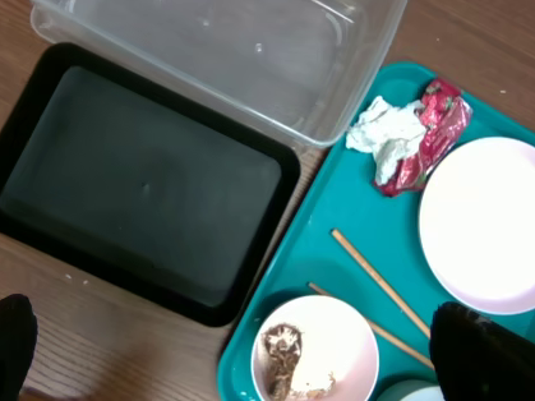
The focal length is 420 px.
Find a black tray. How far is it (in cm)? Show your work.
Pixel: (127, 181)
Opposite edges: (5, 124), (269, 243)
Span in pixels = √((269 − 5)² + (243 − 124)²) = 290 px
Actual span ≈ 28.1 cm
Distance from the camera = focal length × actual span ÷ span in pixels = 420 × 28.1 ÷ 290 = 40.7 cm
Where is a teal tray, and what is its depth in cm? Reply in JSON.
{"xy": [345, 204], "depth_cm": 44.2}
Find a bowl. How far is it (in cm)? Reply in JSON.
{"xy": [340, 345], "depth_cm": 40.8}
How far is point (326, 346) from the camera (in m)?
0.411
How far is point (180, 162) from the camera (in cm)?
42.7
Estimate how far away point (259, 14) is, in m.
0.449
